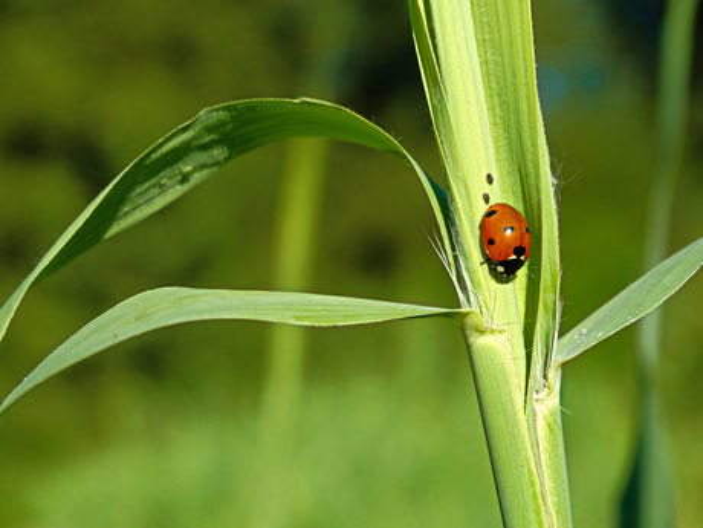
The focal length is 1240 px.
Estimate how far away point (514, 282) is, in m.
0.131
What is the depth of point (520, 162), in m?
0.128
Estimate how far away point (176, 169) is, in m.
0.134
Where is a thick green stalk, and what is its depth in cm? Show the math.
Location: (506, 427)
Edges: (477, 316), (531, 525)
Apparent size = √((531 - 477)² + (525 - 316)²) = 216 px
Actual size ≈ 2.1 cm
Depth = focal length × actual size / apparent size = 1240 × 2.1 / 216 = 12.1 cm
